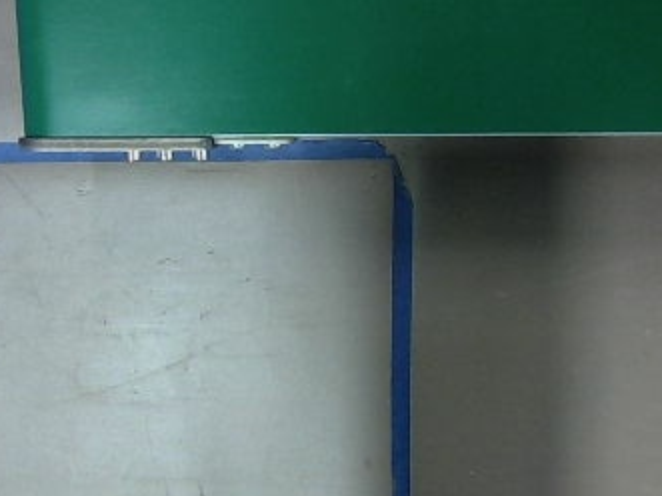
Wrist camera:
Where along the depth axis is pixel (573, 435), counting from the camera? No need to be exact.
roughly 19 in
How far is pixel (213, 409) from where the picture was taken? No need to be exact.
roughly 19 in
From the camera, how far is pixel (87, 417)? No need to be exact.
roughly 19 in
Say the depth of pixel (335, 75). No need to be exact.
roughly 15 in
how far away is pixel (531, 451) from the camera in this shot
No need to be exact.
roughly 19 in
